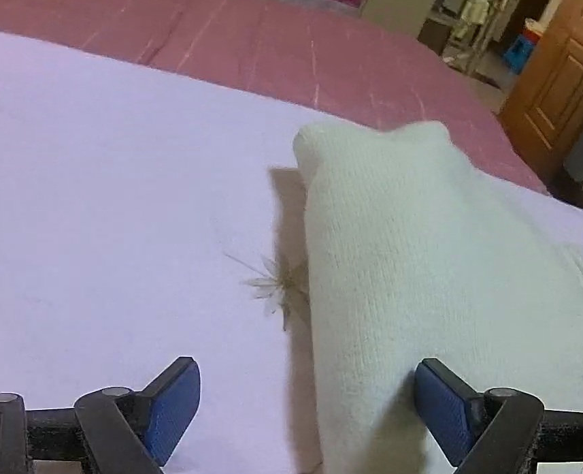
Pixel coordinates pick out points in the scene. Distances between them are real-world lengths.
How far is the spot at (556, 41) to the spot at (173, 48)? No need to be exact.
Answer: 9 feet
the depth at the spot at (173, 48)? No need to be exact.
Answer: 3 feet
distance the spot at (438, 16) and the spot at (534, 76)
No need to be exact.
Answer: 3 feet
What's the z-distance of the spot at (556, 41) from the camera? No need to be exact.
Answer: 9 feet
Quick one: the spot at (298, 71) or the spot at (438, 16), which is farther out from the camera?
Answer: the spot at (438, 16)
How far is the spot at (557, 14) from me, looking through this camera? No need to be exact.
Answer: 9 feet
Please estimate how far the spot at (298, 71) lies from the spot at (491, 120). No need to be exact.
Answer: 2 feet
